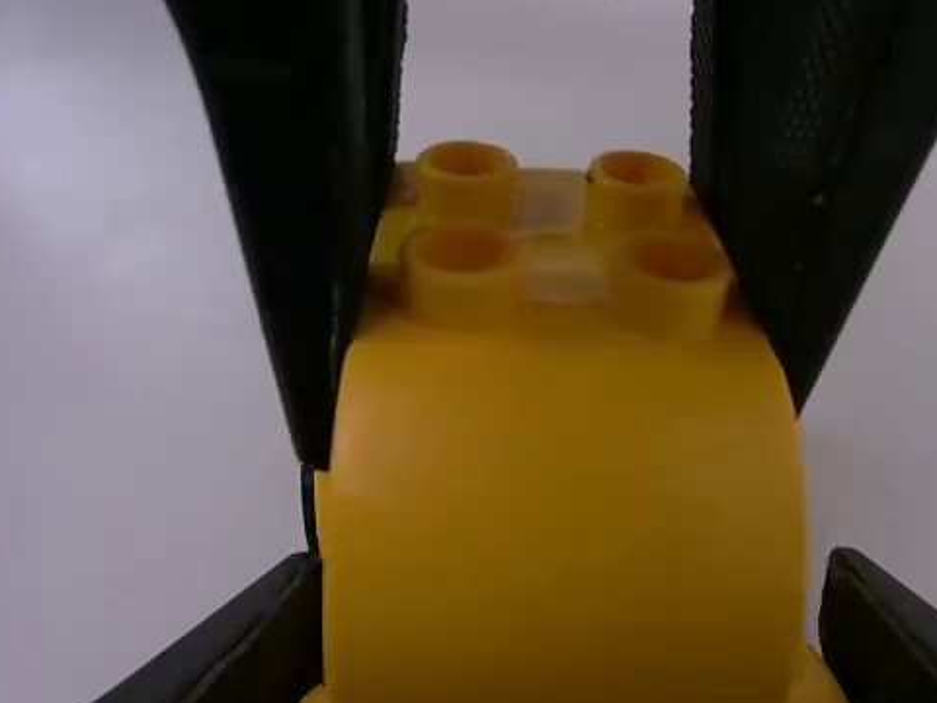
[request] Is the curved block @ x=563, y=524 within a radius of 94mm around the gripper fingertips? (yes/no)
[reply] Yes
